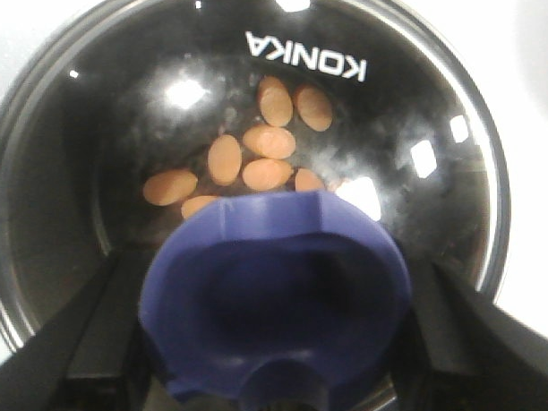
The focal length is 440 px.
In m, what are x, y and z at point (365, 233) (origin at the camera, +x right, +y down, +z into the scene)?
(0.017, 0.005, 0.081)

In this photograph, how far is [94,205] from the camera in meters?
0.208

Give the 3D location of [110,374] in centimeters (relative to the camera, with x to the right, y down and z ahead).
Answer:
(-2.6, 2.7, 7.3)

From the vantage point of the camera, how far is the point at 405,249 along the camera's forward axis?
7.61 inches

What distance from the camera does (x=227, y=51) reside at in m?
0.181

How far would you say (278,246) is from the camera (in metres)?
0.083

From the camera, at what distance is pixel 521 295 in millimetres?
277

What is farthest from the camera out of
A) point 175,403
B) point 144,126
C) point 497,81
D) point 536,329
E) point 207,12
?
point 536,329

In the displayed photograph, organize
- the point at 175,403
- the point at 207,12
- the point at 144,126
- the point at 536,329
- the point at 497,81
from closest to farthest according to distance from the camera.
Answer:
1. the point at 175,403
2. the point at 207,12
3. the point at 144,126
4. the point at 497,81
5. the point at 536,329

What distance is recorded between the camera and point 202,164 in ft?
0.712

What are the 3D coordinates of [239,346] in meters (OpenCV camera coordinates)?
(-0.007, 0.028, 0.088)

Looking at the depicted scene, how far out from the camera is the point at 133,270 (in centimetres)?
9.5

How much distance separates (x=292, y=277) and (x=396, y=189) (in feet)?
0.412

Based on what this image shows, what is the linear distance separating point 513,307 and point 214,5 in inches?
9.80

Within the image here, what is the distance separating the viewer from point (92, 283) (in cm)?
9.0

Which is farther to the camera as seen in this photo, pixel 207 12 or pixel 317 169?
pixel 317 169

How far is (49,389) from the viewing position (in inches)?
2.66

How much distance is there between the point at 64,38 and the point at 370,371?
12.8cm

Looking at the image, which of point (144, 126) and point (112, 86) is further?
point (144, 126)

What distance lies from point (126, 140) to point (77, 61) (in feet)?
0.225

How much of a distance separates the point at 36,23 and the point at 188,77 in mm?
84

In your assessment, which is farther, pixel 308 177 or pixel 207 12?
pixel 308 177

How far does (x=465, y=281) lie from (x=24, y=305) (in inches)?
5.21
